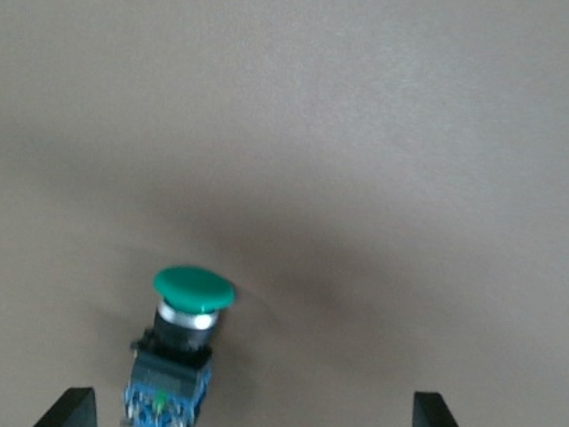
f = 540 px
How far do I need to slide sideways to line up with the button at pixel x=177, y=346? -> left: 4.3cm
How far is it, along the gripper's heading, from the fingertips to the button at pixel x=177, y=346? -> approximately 8.5cm
